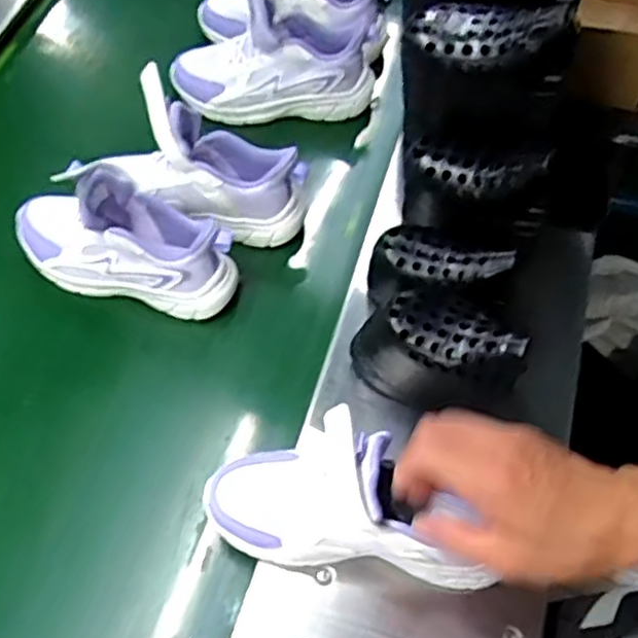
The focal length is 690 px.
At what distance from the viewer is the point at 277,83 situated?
85.1 centimetres

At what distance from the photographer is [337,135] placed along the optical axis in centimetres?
92.3

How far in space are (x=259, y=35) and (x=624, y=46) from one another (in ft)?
1.330

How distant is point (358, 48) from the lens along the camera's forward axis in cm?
85.0

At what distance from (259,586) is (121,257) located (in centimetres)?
34.5

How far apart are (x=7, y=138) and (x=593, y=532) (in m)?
0.841

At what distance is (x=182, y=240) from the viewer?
73.5 cm

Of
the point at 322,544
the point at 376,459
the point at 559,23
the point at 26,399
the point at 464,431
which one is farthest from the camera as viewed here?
the point at 26,399

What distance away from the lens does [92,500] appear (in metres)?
0.639

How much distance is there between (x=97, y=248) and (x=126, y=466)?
0.225 m

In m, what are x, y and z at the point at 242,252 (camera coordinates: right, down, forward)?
(-0.086, -0.073, 0.768)

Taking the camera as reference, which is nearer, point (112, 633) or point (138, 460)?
point (112, 633)

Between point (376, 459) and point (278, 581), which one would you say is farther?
point (278, 581)

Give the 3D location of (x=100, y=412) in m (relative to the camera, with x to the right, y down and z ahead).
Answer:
(-0.220, 0.094, 0.675)

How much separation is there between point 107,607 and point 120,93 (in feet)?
2.384

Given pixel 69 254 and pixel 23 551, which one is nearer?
pixel 23 551

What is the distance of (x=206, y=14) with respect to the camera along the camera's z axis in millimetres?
922

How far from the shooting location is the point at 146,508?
645mm

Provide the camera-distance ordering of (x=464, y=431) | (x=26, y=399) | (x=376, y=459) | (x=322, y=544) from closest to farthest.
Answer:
(x=464, y=431) < (x=376, y=459) < (x=322, y=544) < (x=26, y=399)

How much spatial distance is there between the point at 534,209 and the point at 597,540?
344 millimetres

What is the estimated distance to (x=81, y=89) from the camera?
3.356 feet

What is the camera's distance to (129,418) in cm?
68.2

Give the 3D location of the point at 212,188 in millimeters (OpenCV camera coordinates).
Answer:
(-112, -136, 723)
